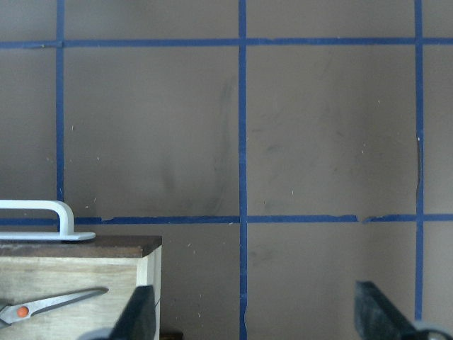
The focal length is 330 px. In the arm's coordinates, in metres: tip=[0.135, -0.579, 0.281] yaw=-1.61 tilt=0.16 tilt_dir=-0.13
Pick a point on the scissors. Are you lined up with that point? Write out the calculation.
Scissors: at (11, 313)
Where the gripper would land: (236, 226)
Error right in the picture ≈ -0.224 m
Error up in the picture ≈ -0.067 m
Picture right, in the arm's axes = (cos(yaw), sin(yaw)) = (cos(-1.61), sin(-1.61)) = (-0.039, -0.999)
Picture up, in the arm's axes = (-sin(yaw), cos(yaw)) = (0.999, -0.039)
Move = error right × picture right + error up × picture up = -0.224 × (-0.039, -0.999) + (-0.067) × (0.999, -0.039) = (-0.058, 0.226) m
New position = tip + move = (0.135, -0.579) + (-0.058, 0.226) = (0.077, -0.353) m
Length of the move = √((-0.058)² + 0.226²) = 0.233 m
Lined up (within 0.02 m)? 0.233 ≥ 0.02, so no
